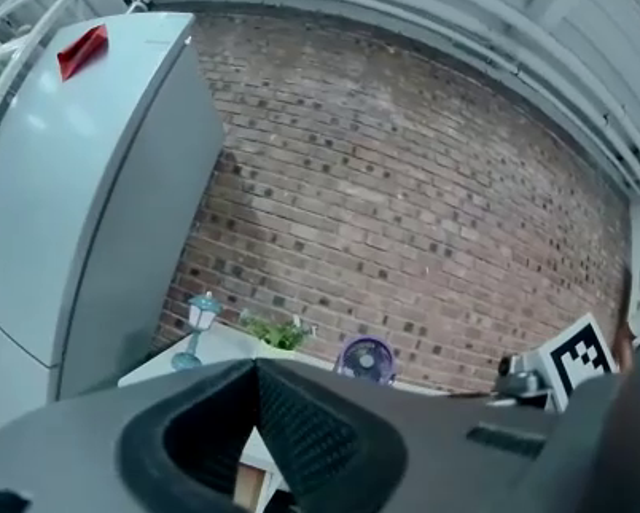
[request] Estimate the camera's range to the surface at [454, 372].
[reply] 1062 millimetres
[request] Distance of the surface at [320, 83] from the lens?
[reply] 1022 millimetres
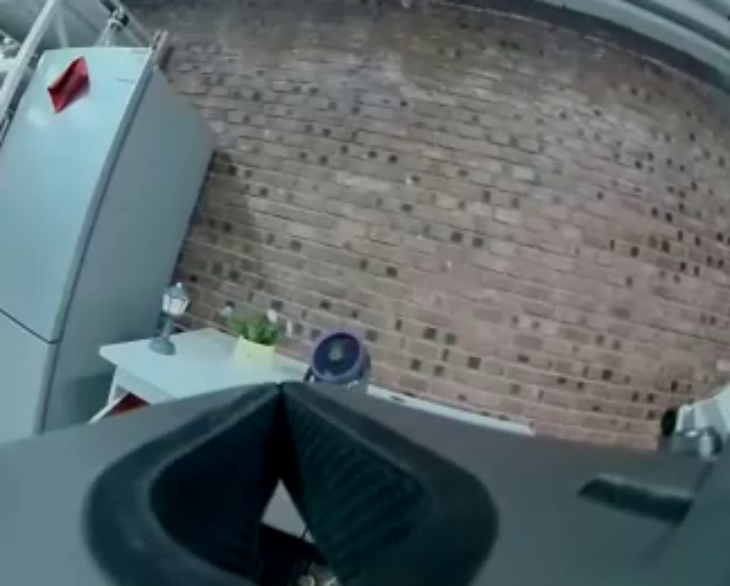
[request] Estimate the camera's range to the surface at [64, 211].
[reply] 636 millimetres
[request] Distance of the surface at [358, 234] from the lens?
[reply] 1244 millimetres
